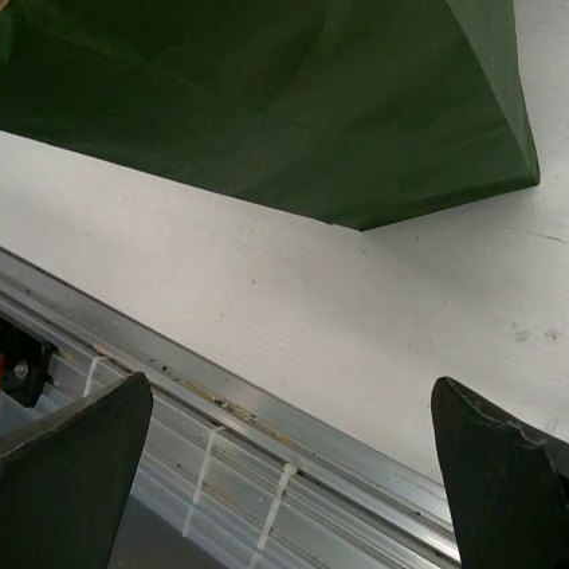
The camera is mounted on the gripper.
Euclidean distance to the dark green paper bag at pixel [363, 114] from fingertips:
97 millimeters
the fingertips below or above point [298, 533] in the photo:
above
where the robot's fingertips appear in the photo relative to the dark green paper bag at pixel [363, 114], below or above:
below
